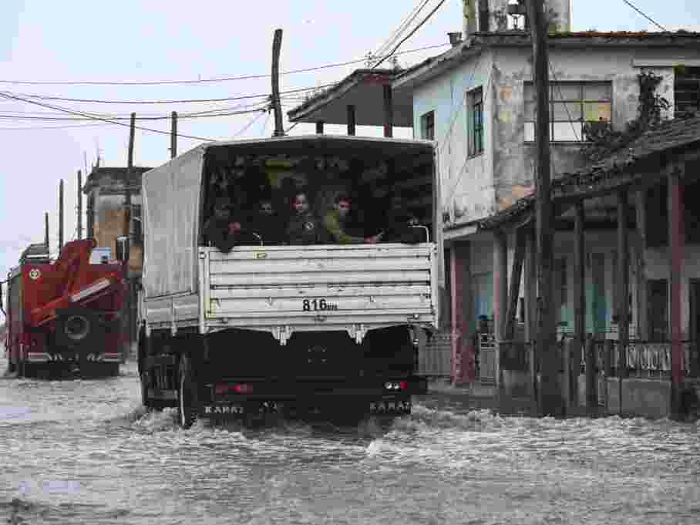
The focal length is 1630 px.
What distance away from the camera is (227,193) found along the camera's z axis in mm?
21006

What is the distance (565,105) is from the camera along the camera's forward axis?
1384 inches

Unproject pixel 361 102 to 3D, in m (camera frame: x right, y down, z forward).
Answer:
(0.30, -4.34, 44.25)

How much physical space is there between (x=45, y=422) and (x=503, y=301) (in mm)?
12080

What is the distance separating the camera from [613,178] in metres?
24.2

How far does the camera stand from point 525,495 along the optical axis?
12955 millimetres

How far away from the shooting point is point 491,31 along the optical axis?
3690 cm

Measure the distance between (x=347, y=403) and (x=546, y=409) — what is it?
15.7 ft

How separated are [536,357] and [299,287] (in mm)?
9192

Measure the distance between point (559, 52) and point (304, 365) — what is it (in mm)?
16750

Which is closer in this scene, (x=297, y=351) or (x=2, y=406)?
(x=297, y=351)

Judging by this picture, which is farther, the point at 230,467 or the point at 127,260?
the point at 127,260

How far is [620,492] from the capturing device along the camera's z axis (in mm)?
13116

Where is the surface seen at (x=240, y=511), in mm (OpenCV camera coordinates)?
(-813, 1856, 12167)

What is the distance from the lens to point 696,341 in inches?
945

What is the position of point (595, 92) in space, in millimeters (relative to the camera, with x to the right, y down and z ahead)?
(5299, -3677, 35286)

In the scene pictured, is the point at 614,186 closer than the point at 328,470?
No

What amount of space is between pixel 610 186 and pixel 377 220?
4.44 m

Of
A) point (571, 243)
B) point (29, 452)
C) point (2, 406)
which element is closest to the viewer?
point (29, 452)

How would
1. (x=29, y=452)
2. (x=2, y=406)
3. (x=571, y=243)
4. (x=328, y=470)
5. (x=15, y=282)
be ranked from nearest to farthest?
(x=328, y=470) → (x=29, y=452) → (x=2, y=406) → (x=571, y=243) → (x=15, y=282)

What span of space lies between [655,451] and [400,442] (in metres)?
3.01

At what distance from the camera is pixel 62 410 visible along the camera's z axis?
28046mm

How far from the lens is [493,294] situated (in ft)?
123
